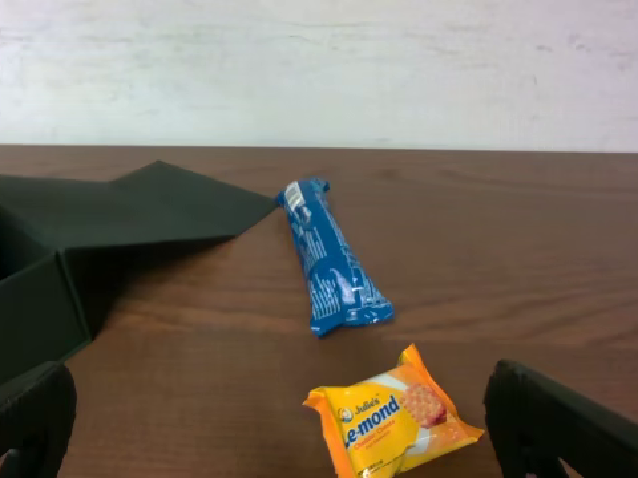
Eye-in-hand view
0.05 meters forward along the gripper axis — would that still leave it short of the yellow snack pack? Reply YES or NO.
YES.
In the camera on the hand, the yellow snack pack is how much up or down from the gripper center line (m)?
0.117 meters down.
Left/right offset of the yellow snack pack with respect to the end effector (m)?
0.064 meters to the right.
